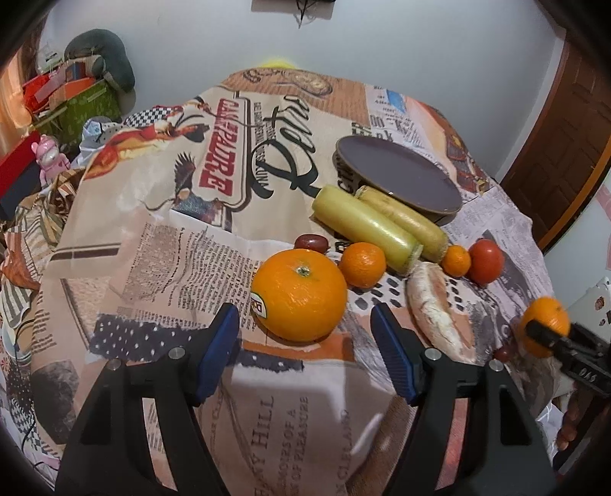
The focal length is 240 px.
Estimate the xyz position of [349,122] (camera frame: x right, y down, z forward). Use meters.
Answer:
(0.085, -0.238, 0.404)

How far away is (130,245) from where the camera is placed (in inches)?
7.11

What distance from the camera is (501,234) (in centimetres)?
27.6

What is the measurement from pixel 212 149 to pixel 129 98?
1.41 m

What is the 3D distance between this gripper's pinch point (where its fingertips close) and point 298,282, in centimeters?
1.5

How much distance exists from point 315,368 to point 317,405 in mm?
26

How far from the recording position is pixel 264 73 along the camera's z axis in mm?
419

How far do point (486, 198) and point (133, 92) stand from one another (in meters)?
1.70

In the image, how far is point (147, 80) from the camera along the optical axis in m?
0.86

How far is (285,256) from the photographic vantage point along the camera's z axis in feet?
0.48

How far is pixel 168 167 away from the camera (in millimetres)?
213

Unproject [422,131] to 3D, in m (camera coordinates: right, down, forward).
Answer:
(0.263, -0.260, 0.440)

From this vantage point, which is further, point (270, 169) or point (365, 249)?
point (270, 169)

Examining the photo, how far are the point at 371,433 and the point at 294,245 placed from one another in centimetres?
15.2

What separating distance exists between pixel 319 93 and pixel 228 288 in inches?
18.85

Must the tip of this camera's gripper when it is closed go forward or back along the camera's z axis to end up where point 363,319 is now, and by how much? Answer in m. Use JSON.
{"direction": "forward", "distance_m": 0.034}

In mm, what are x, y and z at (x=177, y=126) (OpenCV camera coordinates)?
(-170, -158, 247)

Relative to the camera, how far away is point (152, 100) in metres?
0.98

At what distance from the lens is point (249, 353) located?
128mm

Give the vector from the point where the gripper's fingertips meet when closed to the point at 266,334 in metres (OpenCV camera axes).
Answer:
(-0.025, 0.023, 0.013)

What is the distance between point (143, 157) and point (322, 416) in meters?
0.29

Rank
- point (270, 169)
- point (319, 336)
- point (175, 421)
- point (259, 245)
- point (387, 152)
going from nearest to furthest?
point (175, 421), point (319, 336), point (259, 245), point (270, 169), point (387, 152)

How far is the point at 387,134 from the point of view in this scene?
40.0 centimetres

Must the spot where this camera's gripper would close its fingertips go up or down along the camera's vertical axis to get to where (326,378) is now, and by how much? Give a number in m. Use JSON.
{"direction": "down", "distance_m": 0.046}

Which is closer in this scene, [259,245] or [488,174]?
[259,245]

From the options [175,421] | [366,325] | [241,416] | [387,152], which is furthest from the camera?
[387,152]
